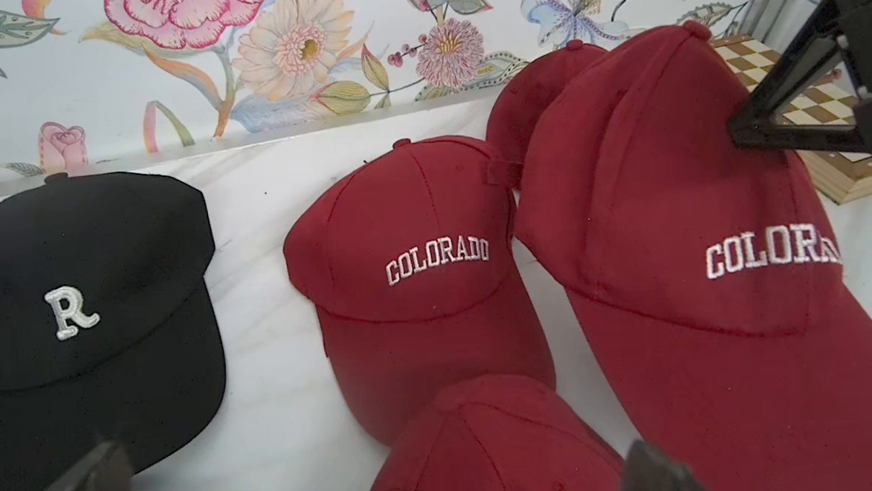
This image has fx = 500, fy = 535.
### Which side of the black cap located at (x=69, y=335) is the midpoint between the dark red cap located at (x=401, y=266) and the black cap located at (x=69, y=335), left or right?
Right

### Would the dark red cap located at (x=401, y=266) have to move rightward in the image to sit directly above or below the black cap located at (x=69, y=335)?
No

